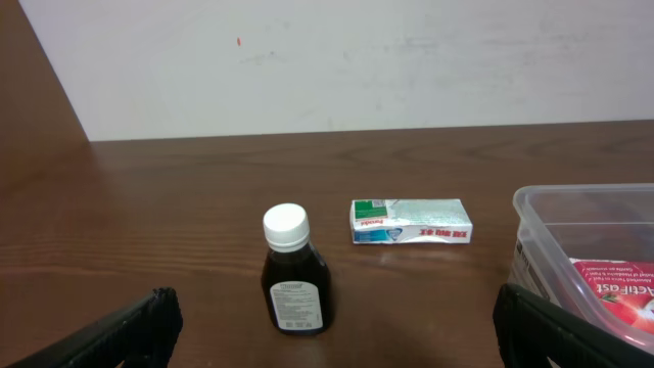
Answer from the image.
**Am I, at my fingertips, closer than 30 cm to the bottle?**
yes

